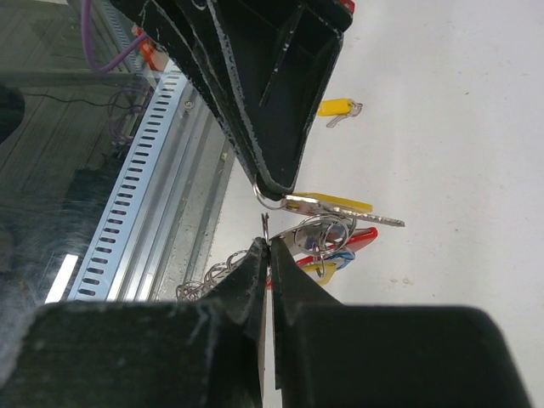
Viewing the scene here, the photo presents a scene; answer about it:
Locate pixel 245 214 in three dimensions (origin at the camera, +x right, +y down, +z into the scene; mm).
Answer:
(-30, 9, 359)

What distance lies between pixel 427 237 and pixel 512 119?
0.205 m

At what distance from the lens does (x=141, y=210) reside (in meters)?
0.368

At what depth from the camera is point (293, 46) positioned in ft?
0.502

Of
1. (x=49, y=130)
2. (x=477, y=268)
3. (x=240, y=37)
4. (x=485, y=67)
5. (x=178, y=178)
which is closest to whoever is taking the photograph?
(x=240, y=37)

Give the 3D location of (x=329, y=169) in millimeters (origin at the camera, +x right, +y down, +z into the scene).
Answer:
(64, -42, 381)

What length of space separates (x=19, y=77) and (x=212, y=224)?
354 millimetres

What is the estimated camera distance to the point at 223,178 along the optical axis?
38.1 cm

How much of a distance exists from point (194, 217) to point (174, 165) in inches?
2.85

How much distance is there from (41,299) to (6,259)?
0.064m

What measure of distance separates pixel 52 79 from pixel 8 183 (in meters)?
0.160

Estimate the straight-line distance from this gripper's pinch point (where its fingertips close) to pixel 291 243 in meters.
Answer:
0.011

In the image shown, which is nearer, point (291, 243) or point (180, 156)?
point (291, 243)

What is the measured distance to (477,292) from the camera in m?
0.324

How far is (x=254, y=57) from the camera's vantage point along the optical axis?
0.138 metres

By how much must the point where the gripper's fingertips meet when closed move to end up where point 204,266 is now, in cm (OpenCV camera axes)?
(-6.9, 4.4, 19.0)

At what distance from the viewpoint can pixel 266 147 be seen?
0.434 ft

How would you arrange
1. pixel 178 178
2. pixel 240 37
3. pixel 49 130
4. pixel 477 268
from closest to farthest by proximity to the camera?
pixel 240 37 → pixel 477 268 → pixel 178 178 → pixel 49 130

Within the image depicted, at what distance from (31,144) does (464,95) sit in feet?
1.801

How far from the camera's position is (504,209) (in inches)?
14.14

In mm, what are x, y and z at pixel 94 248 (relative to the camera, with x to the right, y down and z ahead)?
(-191, 45, 351)

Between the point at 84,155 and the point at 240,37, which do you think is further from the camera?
the point at 84,155

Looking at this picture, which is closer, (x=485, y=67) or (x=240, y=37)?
(x=240, y=37)

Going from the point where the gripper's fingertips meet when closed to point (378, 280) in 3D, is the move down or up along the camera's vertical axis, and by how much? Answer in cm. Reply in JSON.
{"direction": "down", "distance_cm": 5.7}

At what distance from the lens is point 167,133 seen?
408 millimetres

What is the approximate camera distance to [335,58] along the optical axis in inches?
5.83

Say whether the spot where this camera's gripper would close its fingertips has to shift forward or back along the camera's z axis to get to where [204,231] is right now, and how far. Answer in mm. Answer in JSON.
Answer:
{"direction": "forward", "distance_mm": 207}
